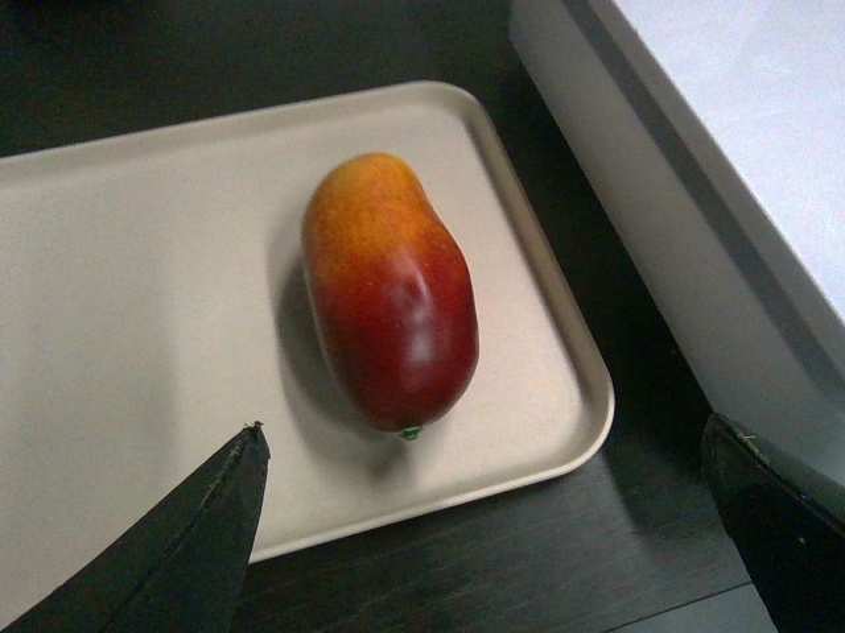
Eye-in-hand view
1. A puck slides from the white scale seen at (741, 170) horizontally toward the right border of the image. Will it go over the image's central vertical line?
No
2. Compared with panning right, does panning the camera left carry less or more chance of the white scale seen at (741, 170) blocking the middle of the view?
Less
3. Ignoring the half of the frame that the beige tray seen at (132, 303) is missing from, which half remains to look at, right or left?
Left
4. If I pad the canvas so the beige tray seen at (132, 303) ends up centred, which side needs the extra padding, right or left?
Left
